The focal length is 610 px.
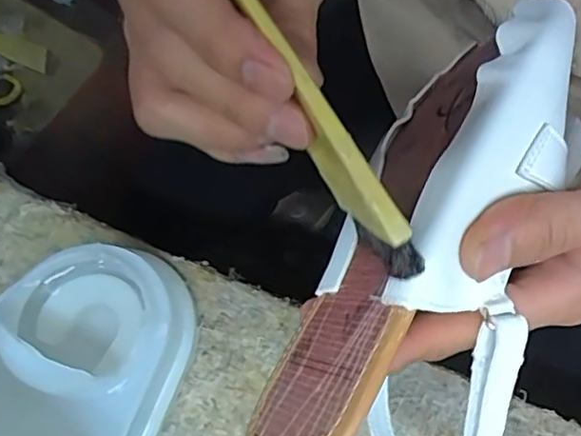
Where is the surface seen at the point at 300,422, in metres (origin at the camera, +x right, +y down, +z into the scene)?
(0.005, 0.062, 0.185)

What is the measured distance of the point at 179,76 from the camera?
0.20 metres

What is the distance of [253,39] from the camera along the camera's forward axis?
0.17 meters

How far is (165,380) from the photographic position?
314mm

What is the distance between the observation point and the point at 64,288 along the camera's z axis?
32.5 centimetres

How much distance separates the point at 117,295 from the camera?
325 millimetres

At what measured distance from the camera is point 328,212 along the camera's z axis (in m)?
1.02

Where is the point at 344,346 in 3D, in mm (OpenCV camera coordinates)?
(18, 41, 190)

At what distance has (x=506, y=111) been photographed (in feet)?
0.64

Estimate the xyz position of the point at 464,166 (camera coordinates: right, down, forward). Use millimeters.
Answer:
(57, -16, 189)

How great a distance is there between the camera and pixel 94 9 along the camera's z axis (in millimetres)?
878

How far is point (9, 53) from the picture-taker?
834 millimetres
